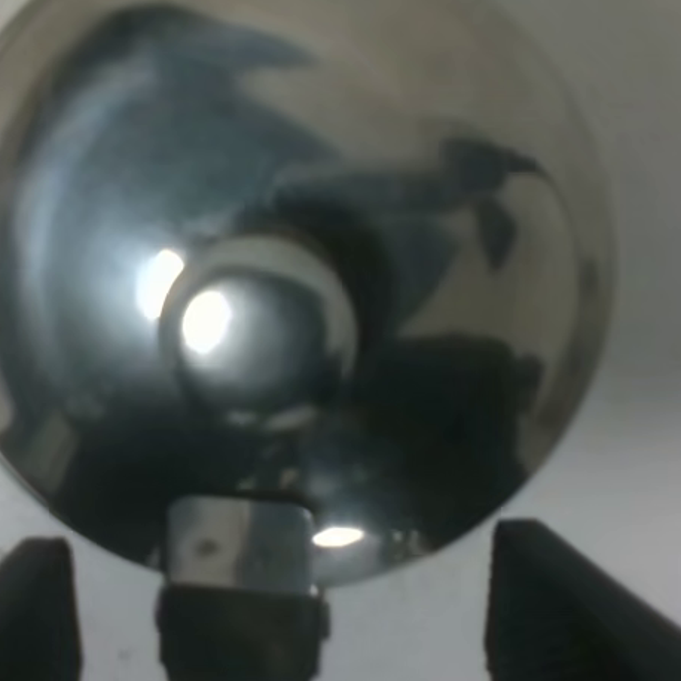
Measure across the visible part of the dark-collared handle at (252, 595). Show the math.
True size: about 1.8 cm
Edges: (160, 592), (322, 598)
Apparent size = sqrt((322 - 160)^2 + (598 - 592)^2) = 162 px
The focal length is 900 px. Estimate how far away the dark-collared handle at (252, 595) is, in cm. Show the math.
Depth = focal length * true size / apparent size = 900 * 1.8 / 162 = 10.0 cm
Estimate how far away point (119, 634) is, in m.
0.200
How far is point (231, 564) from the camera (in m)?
0.100
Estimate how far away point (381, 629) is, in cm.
19.9
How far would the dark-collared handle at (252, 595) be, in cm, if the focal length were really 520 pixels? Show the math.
Depth = focal length * true size / apparent size = 520 * 1.8 / 162 = 5.8 cm
